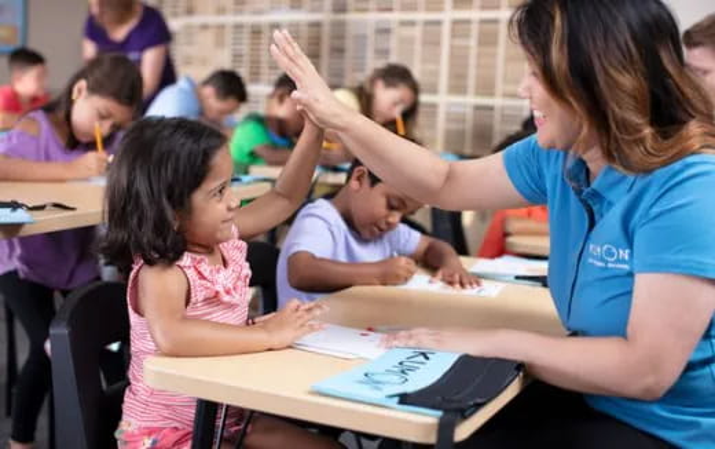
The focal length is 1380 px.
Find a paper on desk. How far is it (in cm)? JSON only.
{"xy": [446, 288], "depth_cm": 270.1}
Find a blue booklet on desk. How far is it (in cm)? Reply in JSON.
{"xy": [391, 378], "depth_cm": 195.7}
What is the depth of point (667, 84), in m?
2.095
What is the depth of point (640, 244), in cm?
206.3
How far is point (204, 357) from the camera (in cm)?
205.9
